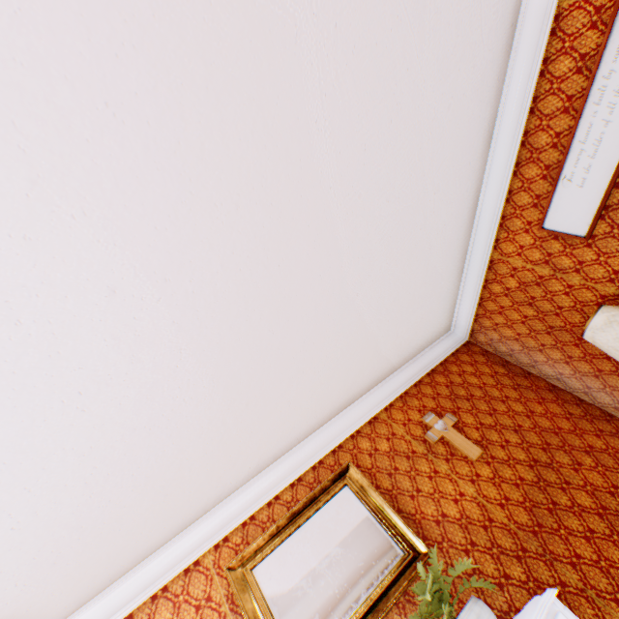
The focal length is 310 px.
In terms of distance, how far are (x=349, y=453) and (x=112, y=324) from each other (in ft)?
8.60

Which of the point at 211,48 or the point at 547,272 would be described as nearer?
the point at 211,48

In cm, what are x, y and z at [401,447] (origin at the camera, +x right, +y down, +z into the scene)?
(98, 146, 327)

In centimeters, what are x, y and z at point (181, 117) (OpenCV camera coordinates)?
(-60, -90, 145)

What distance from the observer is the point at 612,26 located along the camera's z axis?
7.31ft

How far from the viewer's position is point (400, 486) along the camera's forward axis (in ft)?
9.73

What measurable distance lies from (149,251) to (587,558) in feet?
12.5

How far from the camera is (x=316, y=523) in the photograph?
2.76 metres

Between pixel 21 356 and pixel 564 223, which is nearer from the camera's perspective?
pixel 21 356

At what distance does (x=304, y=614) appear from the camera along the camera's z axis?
90.4 inches

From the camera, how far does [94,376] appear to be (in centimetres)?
171

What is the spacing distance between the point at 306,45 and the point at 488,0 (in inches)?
68.2

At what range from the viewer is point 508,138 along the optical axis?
3000 mm

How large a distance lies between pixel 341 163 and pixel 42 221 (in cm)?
169

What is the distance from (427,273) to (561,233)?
1253 mm

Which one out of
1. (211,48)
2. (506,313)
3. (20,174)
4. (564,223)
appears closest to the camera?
(20,174)

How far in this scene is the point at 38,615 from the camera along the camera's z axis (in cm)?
218

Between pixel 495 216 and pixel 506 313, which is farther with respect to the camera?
pixel 506 313

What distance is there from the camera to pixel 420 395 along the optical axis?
378 cm

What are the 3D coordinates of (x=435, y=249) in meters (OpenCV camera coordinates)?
(1.35, -0.65, 3.32)

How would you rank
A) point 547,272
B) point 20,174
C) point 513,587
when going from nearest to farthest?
point 20,174 → point 513,587 → point 547,272

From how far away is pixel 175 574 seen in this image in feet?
8.41

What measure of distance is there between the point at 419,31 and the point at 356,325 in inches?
88.1
